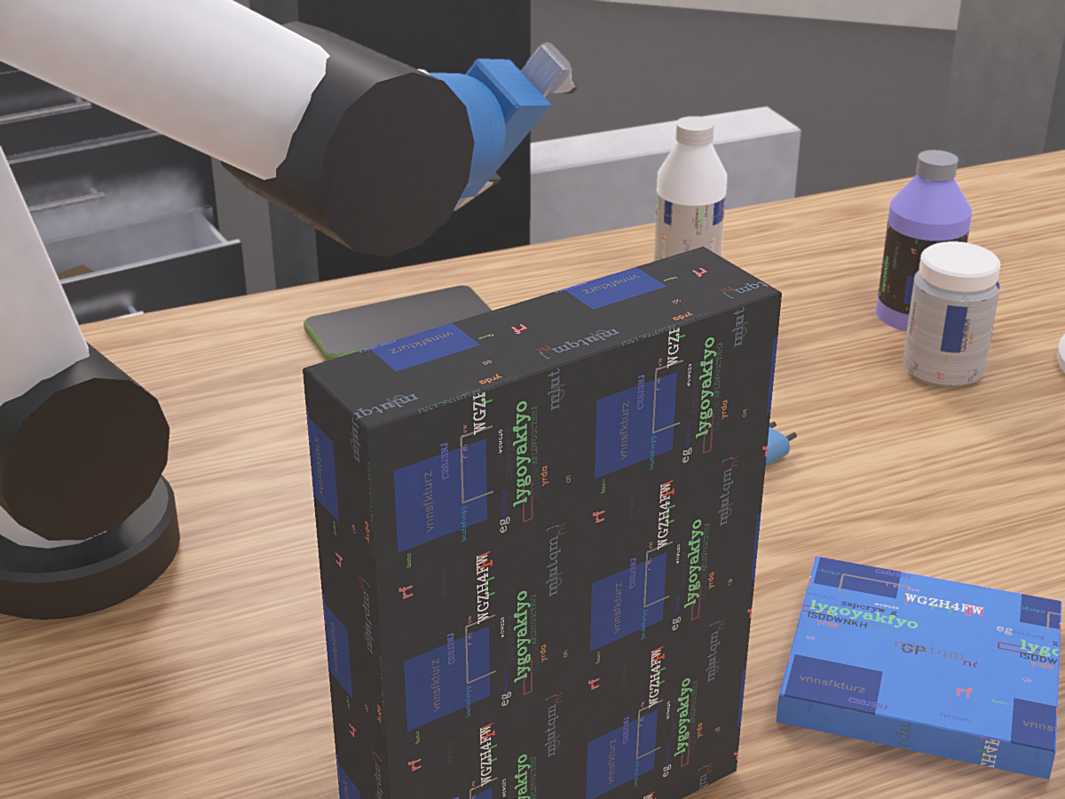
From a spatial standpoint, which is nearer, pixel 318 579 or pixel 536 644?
pixel 536 644

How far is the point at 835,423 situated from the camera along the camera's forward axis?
1.13 m

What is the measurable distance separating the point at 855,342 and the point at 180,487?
533 millimetres

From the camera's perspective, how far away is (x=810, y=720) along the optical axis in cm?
86.0

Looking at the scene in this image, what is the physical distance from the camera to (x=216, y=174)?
3.42m

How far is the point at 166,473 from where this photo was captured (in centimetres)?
107.6

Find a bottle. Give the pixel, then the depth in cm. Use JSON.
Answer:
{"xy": [919, 229], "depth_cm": 120.4}

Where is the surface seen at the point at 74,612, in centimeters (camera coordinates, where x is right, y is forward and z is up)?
(-27.4, 93.9, -12.7)

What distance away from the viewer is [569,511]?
67.2cm

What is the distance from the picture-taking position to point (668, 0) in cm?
443.1

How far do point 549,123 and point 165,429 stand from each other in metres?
2.83

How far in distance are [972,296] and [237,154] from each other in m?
0.56

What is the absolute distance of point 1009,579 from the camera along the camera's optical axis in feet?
3.21

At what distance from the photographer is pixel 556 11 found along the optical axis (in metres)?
4.39

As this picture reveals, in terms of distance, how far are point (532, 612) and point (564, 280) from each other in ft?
2.19

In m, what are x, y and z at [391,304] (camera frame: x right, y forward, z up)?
(-0.114, 1.270, 0.076)

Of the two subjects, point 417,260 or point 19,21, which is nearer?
point 19,21
